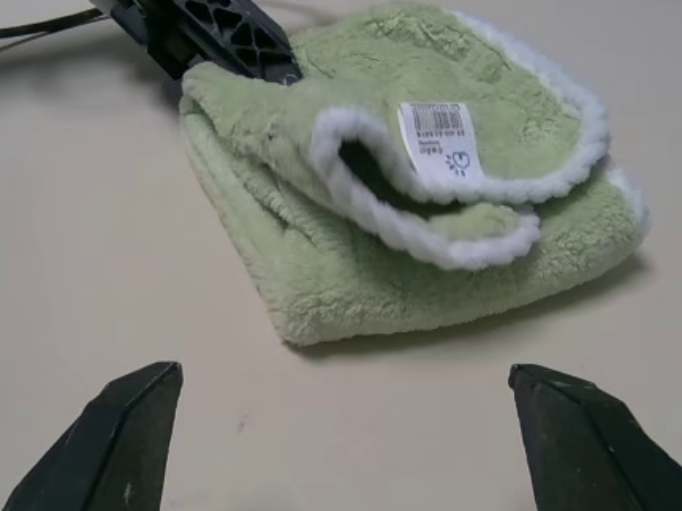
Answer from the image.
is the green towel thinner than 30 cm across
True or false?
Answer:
True.
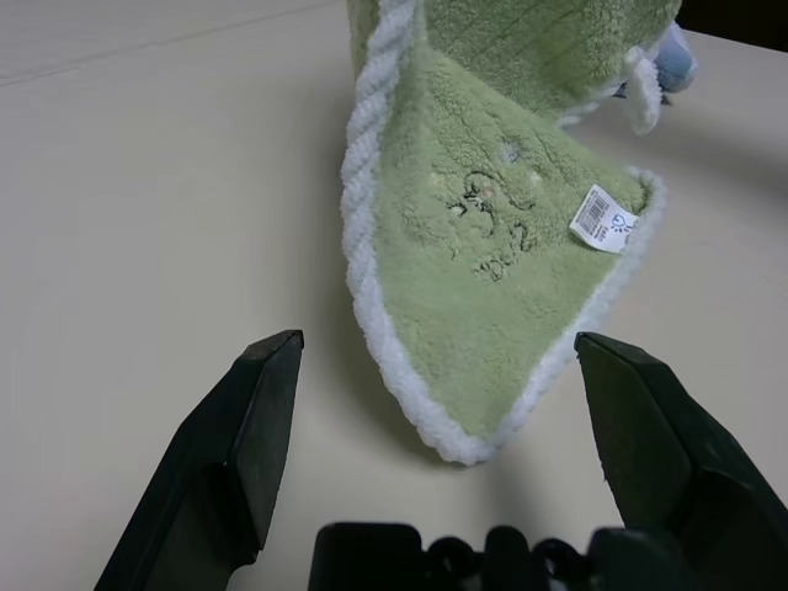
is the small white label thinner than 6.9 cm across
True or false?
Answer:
True.
